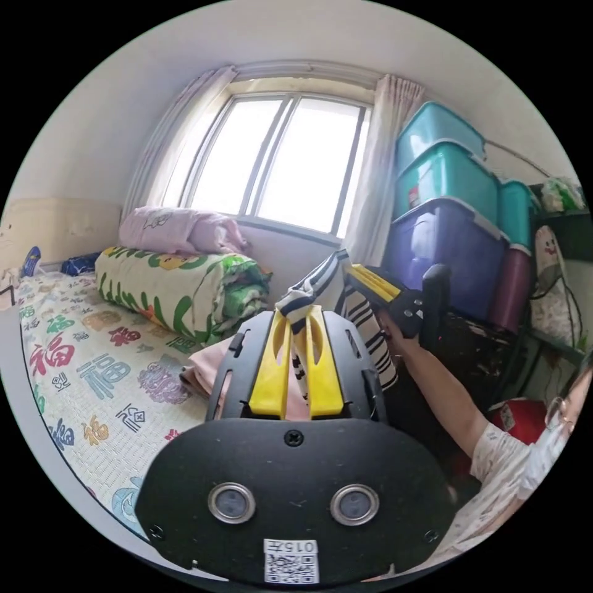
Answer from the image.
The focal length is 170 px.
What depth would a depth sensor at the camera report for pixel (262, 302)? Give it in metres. Pixel (262, 302) sits about 0.963m away.
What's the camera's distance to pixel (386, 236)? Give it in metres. Roughly 0.857m from the viewpoint.
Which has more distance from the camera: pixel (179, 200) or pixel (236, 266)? pixel (179, 200)
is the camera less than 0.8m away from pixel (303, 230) No
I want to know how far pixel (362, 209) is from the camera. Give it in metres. That's 0.892m.
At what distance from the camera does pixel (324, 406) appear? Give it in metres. Close to 0.061m.
